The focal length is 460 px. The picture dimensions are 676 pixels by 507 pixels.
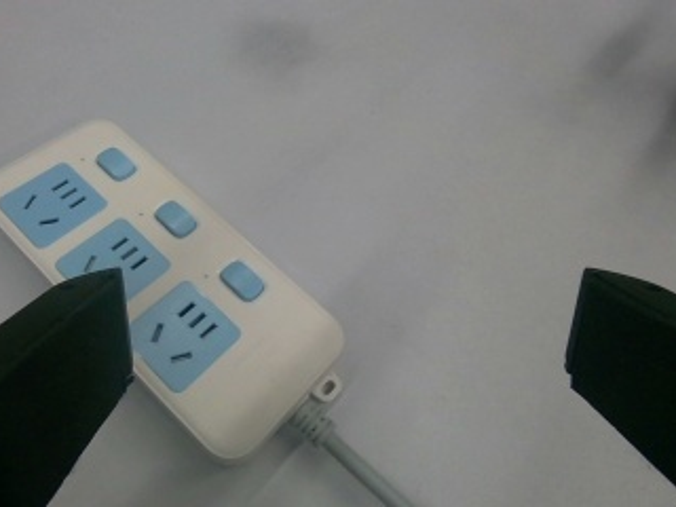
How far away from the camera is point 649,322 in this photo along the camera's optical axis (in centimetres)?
7.5

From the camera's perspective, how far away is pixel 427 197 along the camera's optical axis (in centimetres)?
27.3

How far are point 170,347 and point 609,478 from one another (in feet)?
0.664

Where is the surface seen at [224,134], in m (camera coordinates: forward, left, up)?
(0.266, 0.067, 0.070)

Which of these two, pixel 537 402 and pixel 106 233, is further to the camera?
pixel 537 402

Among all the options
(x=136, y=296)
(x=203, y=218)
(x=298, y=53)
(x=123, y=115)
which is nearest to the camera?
(x=136, y=296)

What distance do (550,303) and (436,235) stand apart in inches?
2.76

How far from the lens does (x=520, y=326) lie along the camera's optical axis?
0.243 m

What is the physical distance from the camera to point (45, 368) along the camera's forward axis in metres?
0.062

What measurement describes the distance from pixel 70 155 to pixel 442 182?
201 mm

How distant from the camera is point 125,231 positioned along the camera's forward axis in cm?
19.2

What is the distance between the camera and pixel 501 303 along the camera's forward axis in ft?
0.814

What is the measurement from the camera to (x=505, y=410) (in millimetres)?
220

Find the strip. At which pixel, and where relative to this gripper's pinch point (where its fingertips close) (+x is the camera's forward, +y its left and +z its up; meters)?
[165, 296], offset (0.069, 0.072, -0.010)

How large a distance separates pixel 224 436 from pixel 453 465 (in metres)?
0.103

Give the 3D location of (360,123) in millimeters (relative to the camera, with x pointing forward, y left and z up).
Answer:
(291, -14, 82)

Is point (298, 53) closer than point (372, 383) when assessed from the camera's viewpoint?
No

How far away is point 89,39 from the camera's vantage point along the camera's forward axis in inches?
11.07
